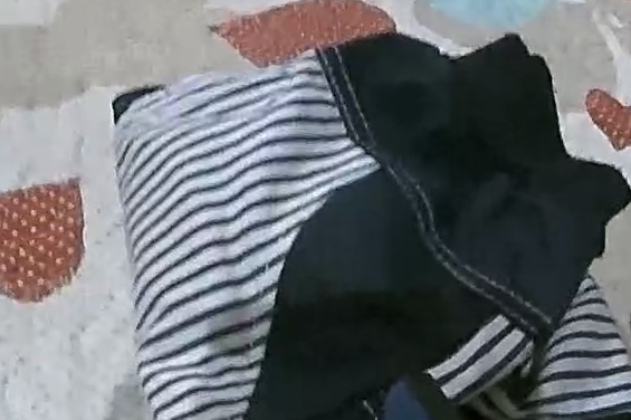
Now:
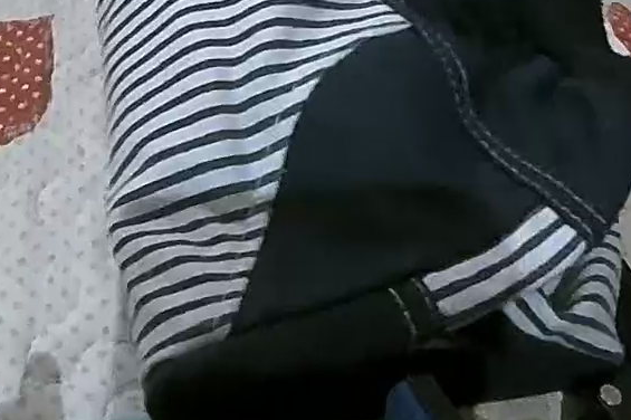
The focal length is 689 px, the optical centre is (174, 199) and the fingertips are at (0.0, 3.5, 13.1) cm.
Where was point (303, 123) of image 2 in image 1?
[288, 268]
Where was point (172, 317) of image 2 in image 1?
out of view
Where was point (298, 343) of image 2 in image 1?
out of view
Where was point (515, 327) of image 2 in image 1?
[481, 416]
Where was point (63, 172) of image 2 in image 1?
[98, 317]
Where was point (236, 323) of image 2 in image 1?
out of view
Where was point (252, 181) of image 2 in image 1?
[250, 321]
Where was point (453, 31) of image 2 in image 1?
[421, 162]
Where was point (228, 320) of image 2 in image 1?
out of view
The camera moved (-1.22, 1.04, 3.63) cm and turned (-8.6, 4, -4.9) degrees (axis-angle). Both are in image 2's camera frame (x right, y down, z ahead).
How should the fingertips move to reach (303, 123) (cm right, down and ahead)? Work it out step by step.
In image 1: (288, 268)
Lens distortion: small
With the camera's turn undone = (288, 268) rotated by (8.6, -4, 4.9) degrees = (237, 172)
Parallax in x = 237 - 303 = -66 px
Pixels from centre = 237 - 174 = 63 px
Depth = (focal length * move right - pixels from centre * move ahead) / parallax = (689 * (-1.22) - 63 * 3.63) / (-66) = (-840.58 - 228.69) / (-66) = -1069.27 / (-66) = 16.2 cm
Right of the camera = (x - centre x) * depth / focal length = (303 - 174) * 16.2 / 689 = 3.0 cm
Down from the camera = (y - centre y) * depth / focal length = (123 - 199) * 16.2 / 689 = -1.8 cm
From the fingertips = (right, down, depth) - fingertips = (3.0, -1.8, 16.2) - (0.0, 3.5, 13.1) = (3.0, -5.3, 3.1) cm
If I closed now, would that point be between the fingertips? no
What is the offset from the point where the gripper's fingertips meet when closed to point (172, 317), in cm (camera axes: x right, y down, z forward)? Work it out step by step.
In image 1: out of view, so can't triangulate
Estimated depth ≈ 14.2 cm
Right of the camera = (x - centre x) * depth / focal length = (172 - 174) * 14.2 / 689 = 0.0 cm
Down from the camera = (y - centre y) * depth / focal length = (317 - 199) * 14.2 / 689 = 2.4 cm
From the fingertips = (right, down, depth) - fingertips = (0.0, 2.4, 14.2) - (0.0, 3.5, 13.1) = (0.0, -1.1, 1.1) cm
If I closed now, would that point be between the fingertips? maybe
